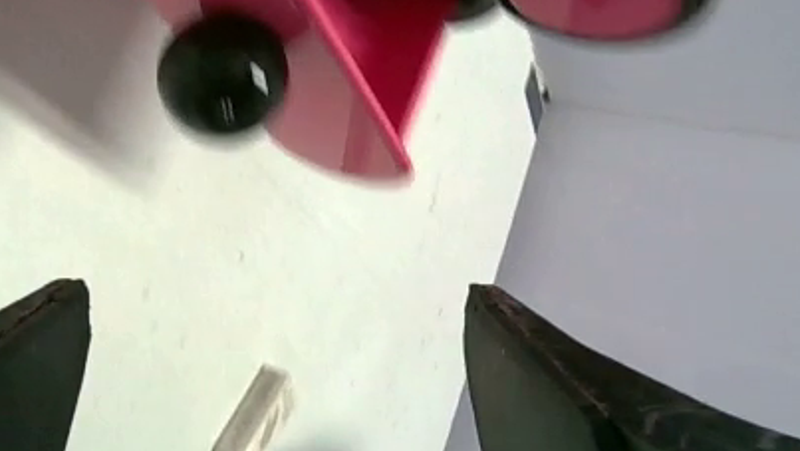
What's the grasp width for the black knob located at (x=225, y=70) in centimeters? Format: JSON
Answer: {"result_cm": 2.9}
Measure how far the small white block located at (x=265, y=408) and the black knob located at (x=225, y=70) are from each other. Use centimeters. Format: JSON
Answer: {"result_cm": 27.4}
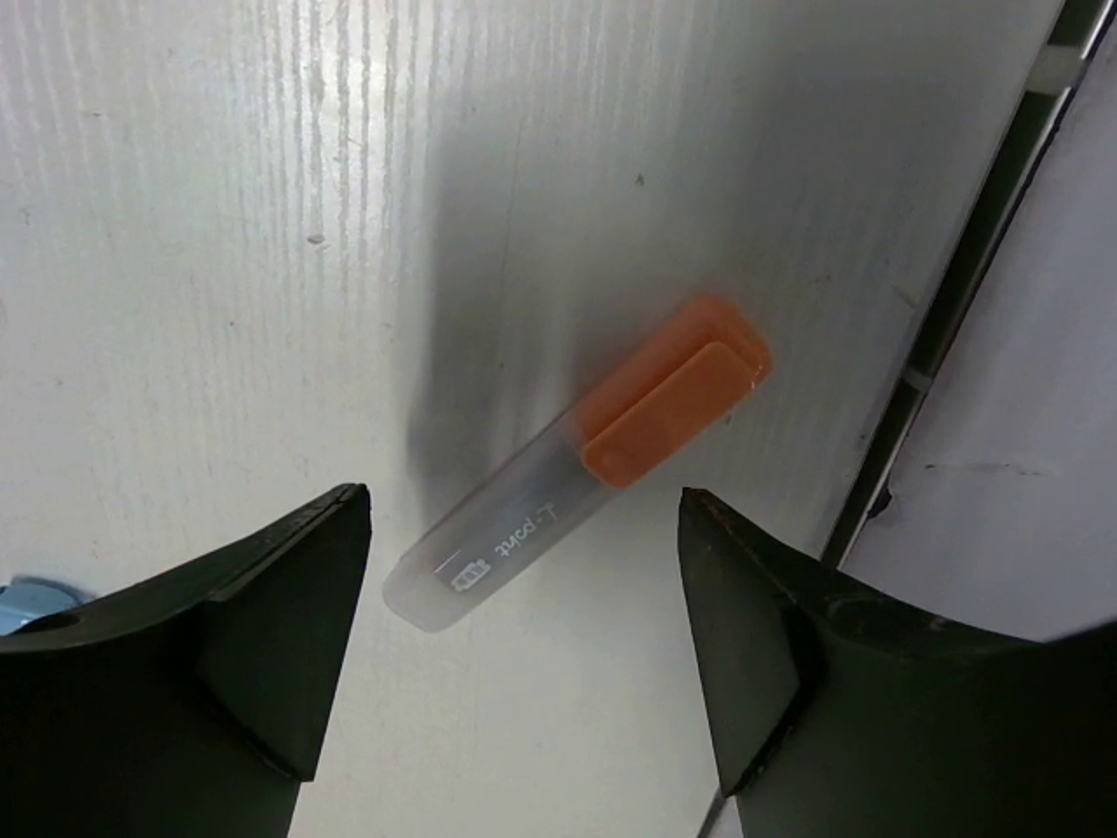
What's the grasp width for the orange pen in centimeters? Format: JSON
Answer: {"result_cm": 2.2}
